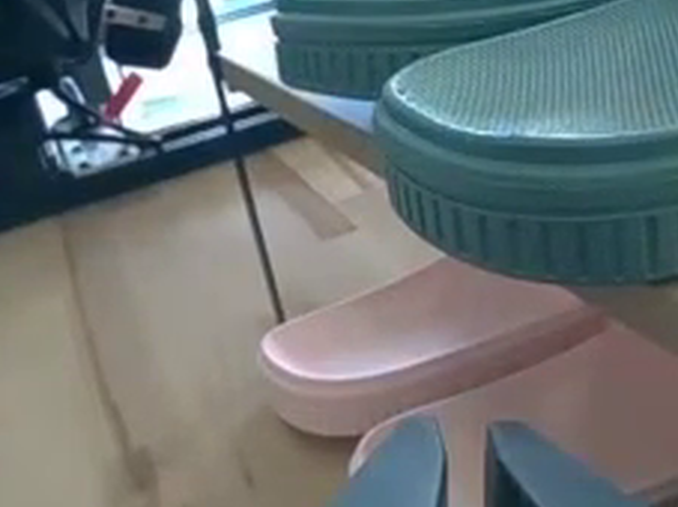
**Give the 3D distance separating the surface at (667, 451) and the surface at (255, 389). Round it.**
Going straight from the surface at (667, 451) to the surface at (255, 389) covers 7 in.

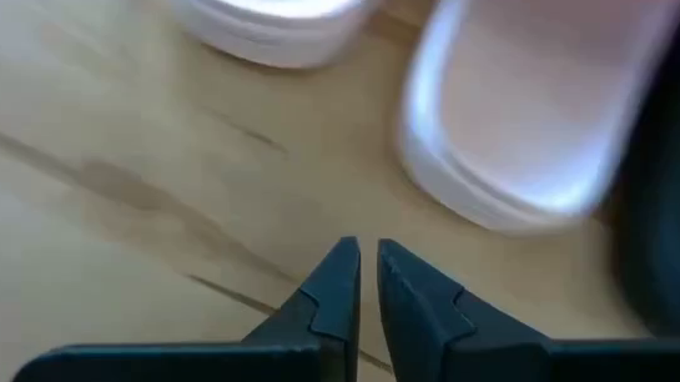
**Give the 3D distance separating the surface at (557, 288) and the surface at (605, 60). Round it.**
Going straight from the surface at (557, 288) to the surface at (605, 60) covers 3 in.

